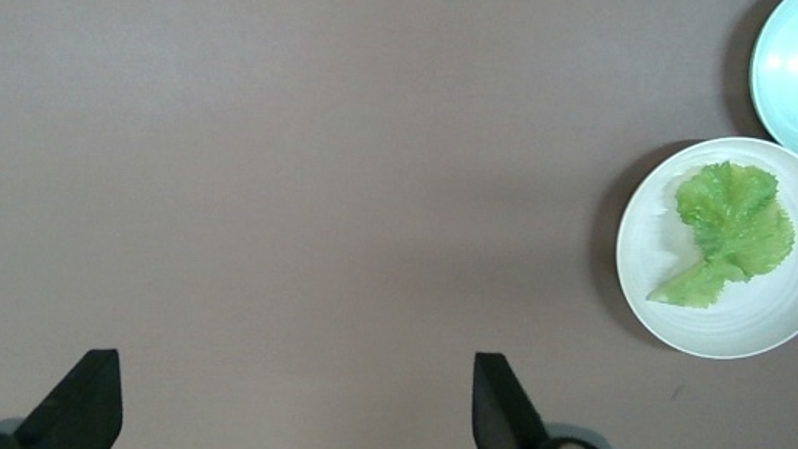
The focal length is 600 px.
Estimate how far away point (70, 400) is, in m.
0.12
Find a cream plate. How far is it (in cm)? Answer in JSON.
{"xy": [746, 329], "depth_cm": 61.3}
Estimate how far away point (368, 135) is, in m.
0.62
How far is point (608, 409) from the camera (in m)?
0.64
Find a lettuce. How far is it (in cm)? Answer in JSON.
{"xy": [727, 228], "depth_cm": 60.0}
